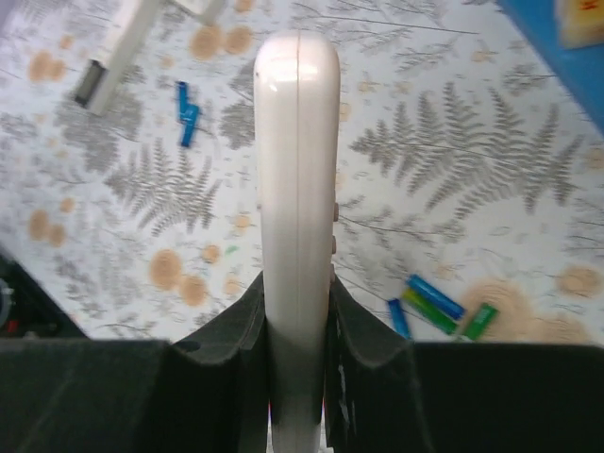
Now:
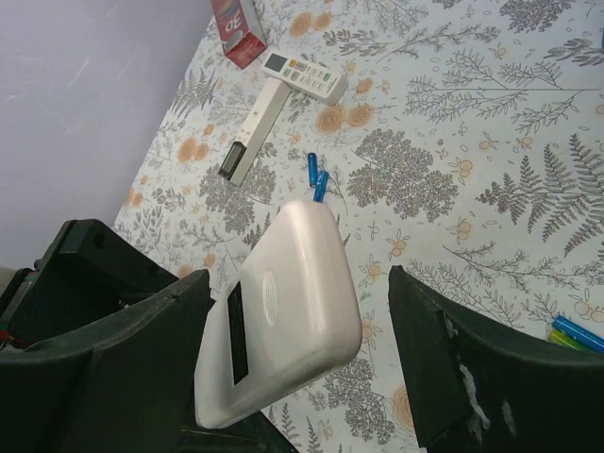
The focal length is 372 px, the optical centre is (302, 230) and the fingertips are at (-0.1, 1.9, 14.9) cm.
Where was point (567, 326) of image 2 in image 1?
[419, 284]
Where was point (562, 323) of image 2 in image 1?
[415, 282]
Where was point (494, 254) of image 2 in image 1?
[362, 208]
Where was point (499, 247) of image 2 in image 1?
[368, 201]
